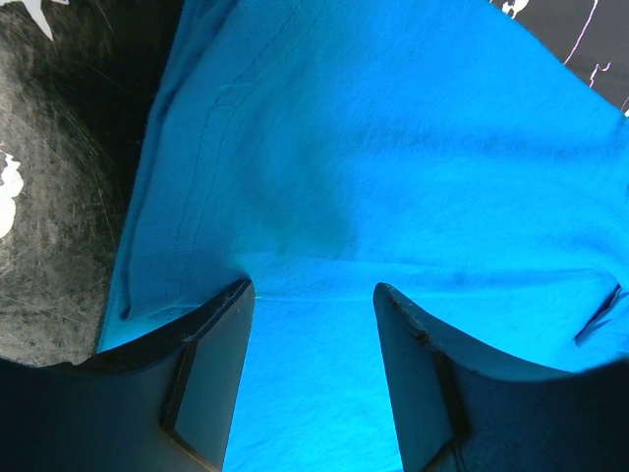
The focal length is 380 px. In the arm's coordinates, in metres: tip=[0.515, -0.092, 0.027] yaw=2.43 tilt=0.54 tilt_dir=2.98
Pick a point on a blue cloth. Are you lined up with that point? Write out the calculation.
Blue cloth: pixel (339, 147)
Going straight down, the gripper lands at: (300, 274)
Error right in the image ≈ 0.015 m
Error up in the image ≈ 0.051 m
Image right, in the arm's axes = (cos(yaw), sin(yaw)) = (cos(2.43), sin(2.43)) = (-0.757, 0.653)
Image up, in the arm's axes = (-sin(yaw), cos(yaw)) = (-0.653, -0.757)
Move = error right * image right + error up * image up = 0.015 * (-0.757, 0.653) + 0.051 * (-0.653, -0.757) = (-0.045, -0.029) m
New position = tip + move = (0.515, -0.092) + (-0.045, -0.029) = (0.470, -0.121) m
Length of the move = sqrt((-0.045)^2 + (-0.029)^2) = 0.054 m
Lined up (within 0.02 m)? 0.054 >= 0.02, so no
